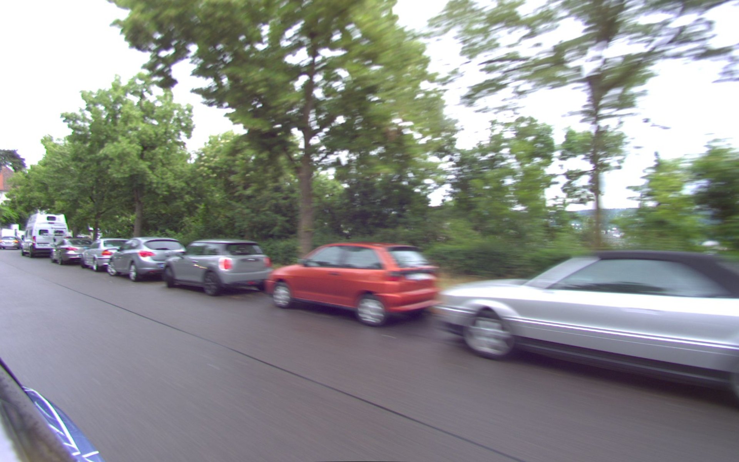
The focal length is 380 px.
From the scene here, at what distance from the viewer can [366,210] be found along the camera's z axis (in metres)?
16.6

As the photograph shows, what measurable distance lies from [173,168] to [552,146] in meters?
18.5

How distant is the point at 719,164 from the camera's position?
367 inches

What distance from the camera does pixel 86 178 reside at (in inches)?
1016

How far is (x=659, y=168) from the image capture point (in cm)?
1112

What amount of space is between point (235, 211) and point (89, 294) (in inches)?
388

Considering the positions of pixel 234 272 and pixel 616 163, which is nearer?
pixel 234 272

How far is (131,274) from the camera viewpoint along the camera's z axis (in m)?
12.9

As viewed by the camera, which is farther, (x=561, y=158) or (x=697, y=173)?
(x=561, y=158)

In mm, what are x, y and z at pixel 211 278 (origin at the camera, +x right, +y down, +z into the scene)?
(-3810, 1185, 9586)

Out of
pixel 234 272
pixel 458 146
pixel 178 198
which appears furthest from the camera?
pixel 178 198

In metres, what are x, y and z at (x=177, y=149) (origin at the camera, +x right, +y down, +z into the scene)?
(-11.15, -4.66, 23.01)

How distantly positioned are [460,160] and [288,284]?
10.5 m

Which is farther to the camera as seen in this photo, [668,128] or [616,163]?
[616,163]

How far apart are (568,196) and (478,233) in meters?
6.06

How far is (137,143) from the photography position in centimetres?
1864

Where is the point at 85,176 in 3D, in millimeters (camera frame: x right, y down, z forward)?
(-18559, -3426, 25599)

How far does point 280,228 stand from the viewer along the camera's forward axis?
18594 millimetres

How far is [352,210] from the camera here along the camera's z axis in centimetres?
1728

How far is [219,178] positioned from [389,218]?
11.4 metres

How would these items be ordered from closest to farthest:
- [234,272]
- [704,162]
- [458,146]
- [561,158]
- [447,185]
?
[234,272] < [704,162] < [458,146] < [447,185] < [561,158]

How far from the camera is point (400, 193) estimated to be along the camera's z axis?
56.5ft

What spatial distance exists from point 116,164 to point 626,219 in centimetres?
2300
